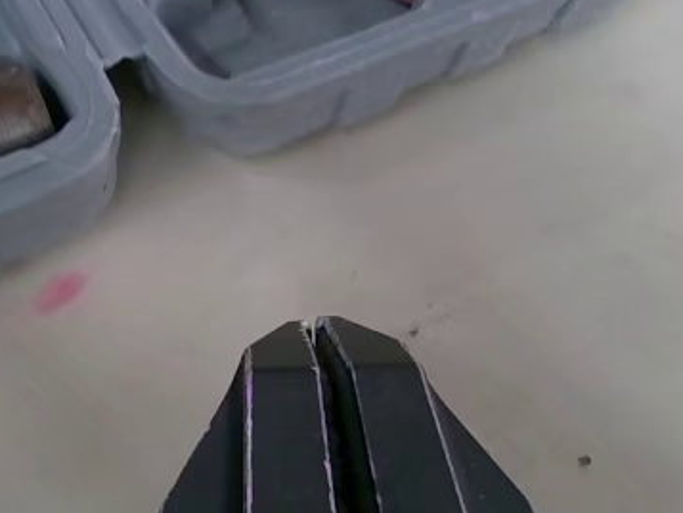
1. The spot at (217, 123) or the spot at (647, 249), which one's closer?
the spot at (217, 123)
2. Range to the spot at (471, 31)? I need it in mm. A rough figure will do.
approximately 139 millimeters
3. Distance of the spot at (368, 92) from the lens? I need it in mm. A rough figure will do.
approximately 136 millimeters
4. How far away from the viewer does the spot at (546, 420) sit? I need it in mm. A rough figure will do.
approximately 128 millimeters
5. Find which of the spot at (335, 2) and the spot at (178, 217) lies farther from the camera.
the spot at (335, 2)
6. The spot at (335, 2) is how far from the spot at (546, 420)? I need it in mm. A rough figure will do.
approximately 91 millimeters
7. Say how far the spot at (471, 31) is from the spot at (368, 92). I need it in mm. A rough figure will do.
approximately 21 millimeters
